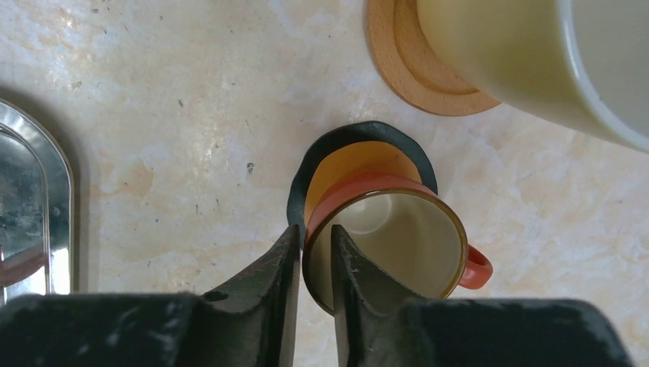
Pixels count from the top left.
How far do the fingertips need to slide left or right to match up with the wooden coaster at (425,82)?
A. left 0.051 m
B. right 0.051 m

B.

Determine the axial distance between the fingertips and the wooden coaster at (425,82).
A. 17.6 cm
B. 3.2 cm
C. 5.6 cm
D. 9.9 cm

C.

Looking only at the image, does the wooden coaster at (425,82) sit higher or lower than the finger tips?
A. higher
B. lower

A.

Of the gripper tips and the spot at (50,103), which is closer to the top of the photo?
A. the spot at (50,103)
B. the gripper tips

A.

